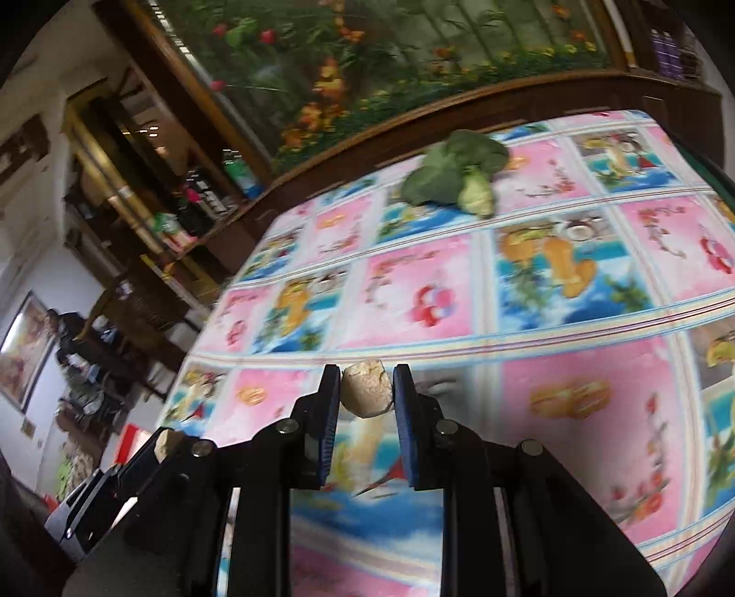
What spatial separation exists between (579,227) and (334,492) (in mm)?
300

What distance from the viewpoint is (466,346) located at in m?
0.19

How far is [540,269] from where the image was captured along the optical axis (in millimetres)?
196

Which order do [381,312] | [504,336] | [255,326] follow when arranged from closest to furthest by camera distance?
[504,336], [381,312], [255,326]

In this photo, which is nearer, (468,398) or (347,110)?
(468,398)

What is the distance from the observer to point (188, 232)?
58.73 inches

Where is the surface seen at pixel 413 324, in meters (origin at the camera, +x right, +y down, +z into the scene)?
(0.041, 0.018, 0.232)

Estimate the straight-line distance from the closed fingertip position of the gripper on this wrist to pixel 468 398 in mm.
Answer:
79

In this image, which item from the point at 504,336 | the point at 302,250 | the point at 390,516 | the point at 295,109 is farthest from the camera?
the point at 295,109

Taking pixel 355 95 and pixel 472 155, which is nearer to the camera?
pixel 472 155

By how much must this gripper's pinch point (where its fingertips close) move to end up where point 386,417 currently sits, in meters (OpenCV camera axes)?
(0.014, 0.044, 0.059)

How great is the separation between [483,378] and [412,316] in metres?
0.09

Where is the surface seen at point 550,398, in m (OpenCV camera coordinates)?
(0.111, 0.057, 0.134)

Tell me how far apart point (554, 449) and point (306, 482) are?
135mm

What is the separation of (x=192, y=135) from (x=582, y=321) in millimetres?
1754

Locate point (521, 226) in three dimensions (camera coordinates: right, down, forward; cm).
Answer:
(15.3, -7.4, 23.8)

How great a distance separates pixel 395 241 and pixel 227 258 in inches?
62.49

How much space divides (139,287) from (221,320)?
362.9cm

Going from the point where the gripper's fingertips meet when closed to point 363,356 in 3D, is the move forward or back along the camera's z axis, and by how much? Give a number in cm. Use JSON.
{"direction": "forward", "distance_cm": 10.8}

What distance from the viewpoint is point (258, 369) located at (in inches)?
11.91

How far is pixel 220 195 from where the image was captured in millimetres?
1587

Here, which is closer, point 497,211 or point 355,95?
point 497,211

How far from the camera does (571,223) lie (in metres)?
0.20

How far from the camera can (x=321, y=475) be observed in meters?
0.07

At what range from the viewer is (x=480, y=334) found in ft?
0.63

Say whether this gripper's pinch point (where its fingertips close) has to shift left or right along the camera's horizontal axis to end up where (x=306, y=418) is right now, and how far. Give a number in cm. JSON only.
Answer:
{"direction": "left", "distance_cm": 2.0}

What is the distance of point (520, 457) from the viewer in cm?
6.2
